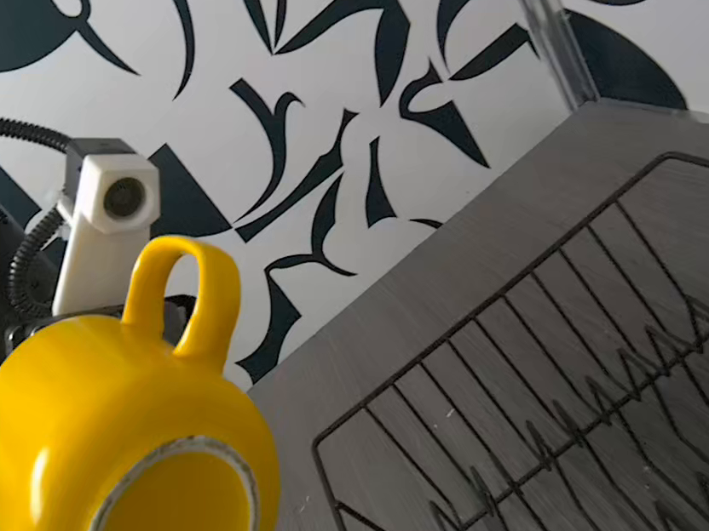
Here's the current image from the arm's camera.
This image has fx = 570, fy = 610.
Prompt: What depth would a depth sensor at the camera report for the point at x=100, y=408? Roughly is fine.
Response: 146 mm.

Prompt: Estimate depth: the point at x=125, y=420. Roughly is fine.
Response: 146 mm.

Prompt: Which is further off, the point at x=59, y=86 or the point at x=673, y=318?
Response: The point at x=59, y=86.

